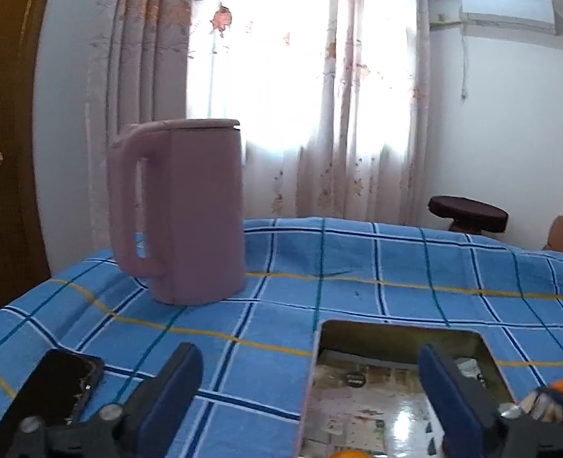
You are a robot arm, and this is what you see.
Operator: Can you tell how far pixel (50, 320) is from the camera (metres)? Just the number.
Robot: 0.26
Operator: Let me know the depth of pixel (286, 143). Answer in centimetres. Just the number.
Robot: 130
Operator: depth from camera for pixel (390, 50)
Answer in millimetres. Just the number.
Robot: 1765
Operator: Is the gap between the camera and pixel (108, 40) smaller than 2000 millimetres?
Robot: yes
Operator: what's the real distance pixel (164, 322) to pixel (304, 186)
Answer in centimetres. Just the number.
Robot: 123
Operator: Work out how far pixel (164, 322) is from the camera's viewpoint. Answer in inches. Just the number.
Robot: 12
